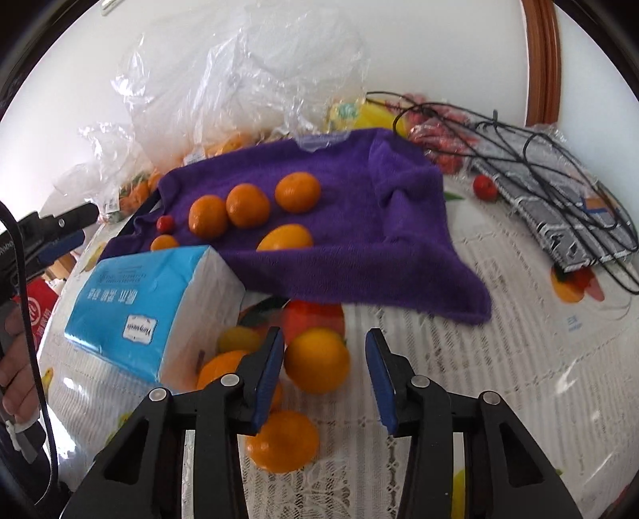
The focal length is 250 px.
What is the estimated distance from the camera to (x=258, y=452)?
0.278 ft

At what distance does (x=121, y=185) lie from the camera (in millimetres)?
287

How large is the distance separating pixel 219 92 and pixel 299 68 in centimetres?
11.0

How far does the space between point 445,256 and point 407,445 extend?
0.355ft

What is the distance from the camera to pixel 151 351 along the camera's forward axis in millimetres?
94

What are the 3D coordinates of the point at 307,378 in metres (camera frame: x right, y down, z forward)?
(-0.008, 0.051, 0.109)

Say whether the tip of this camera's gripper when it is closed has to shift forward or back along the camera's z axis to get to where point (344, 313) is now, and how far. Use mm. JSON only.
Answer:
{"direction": "forward", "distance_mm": 27}

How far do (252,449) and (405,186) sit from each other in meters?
0.189

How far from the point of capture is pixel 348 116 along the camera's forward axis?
0.896 feet

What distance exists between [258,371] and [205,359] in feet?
0.198

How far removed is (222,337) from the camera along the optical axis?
0.136m

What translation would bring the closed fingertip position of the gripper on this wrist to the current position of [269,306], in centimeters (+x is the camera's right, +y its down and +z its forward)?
(-3.9, -1.2, 4.1)

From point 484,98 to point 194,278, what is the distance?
1.813 feet

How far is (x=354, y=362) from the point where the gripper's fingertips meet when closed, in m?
0.023

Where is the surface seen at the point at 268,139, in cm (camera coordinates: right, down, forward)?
(-7.8, -18.7, 30.6)

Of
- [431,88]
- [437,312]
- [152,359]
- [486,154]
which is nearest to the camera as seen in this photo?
[152,359]

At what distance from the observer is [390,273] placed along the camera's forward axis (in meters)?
0.137

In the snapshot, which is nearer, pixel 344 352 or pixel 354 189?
pixel 344 352

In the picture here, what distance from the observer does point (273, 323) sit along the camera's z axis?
0.527 feet

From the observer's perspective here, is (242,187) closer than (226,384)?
No

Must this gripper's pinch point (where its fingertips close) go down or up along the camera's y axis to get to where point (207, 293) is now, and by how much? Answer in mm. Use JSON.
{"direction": "up", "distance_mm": 24}

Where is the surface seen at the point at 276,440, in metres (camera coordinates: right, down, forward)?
(-0.020, 0.072, 0.086)

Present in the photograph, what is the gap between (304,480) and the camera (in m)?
0.094

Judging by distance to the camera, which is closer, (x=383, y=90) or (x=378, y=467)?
(x=378, y=467)

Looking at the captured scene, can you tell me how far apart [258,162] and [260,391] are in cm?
30.4

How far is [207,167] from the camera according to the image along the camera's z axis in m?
0.313

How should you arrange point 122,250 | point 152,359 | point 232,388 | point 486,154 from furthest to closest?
point 122,250 → point 486,154 → point 152,359 → point 232,388
